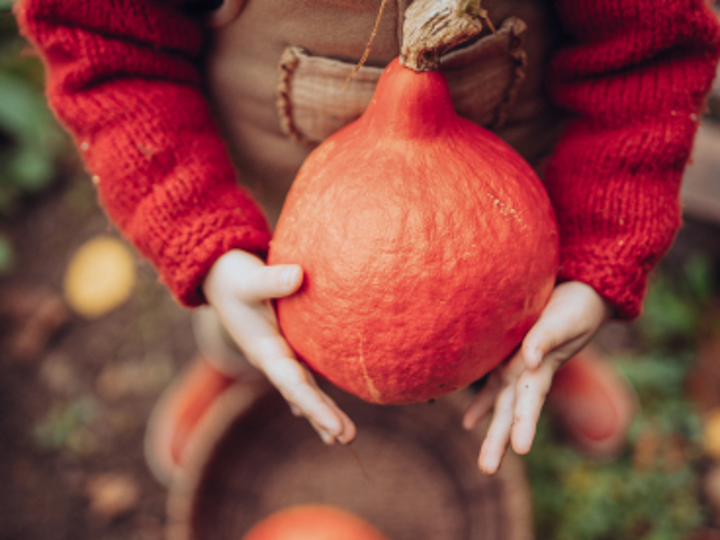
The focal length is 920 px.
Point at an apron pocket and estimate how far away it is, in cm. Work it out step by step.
Pixel: (343, 104)
Edge pixels: (278, 102), (525, 67)
Span in pixels = sqrt((525 - 278)^2 + (102 - 67)^2) = 249 px
True span: about 12.0 cm
Distance = focal length * true span / span in pixels = 920 * 12.0 / 249 = 44.3 cm
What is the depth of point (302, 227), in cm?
39.0
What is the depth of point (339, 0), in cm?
40.1
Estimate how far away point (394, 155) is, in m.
0.381
